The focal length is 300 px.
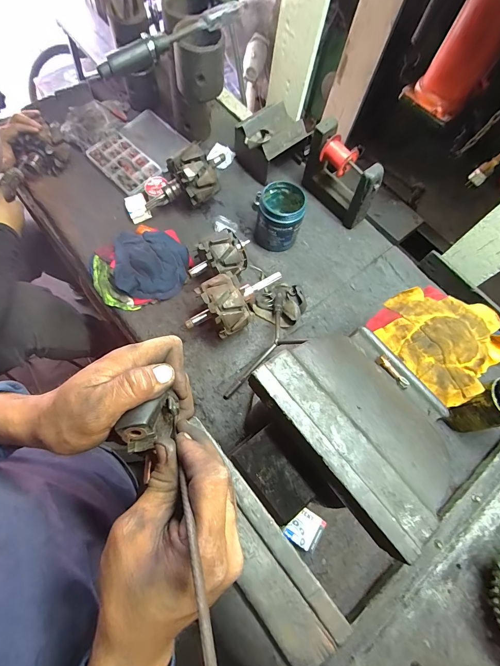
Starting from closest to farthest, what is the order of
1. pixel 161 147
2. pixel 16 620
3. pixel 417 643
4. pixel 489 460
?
pixel 16 620, pixel 417 643, pixel 489 460, pixel 161 147

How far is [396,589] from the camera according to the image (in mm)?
429

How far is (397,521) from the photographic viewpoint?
0.785 ft

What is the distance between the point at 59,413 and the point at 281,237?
21.16 inches

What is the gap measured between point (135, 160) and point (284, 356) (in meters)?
0.700

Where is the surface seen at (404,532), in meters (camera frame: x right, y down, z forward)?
(0.123, 0.163, 0.236)

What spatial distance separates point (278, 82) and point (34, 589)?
1.112 metres

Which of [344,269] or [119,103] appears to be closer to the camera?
[344,269]

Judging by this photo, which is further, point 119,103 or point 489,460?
point 119,103

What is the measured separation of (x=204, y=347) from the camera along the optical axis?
0.579 meters

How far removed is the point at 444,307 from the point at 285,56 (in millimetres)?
807

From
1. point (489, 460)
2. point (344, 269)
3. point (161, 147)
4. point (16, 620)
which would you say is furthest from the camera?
point (161, 147)

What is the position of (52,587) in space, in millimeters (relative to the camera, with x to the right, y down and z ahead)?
(-159, 205, 216)

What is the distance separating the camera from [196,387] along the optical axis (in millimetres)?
535

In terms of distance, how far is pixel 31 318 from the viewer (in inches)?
23.14

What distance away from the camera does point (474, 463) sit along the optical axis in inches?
21.55

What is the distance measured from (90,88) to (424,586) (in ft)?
4.116

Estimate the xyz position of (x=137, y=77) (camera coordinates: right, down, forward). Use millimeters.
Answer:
(-285, -624, 779)

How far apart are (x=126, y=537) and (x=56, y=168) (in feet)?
2.778

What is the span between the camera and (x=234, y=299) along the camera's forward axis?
19.90 inches

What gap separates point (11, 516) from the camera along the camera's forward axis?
21.3cm

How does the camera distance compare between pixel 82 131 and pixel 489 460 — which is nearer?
pixel 489 460

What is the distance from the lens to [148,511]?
175 millimetres
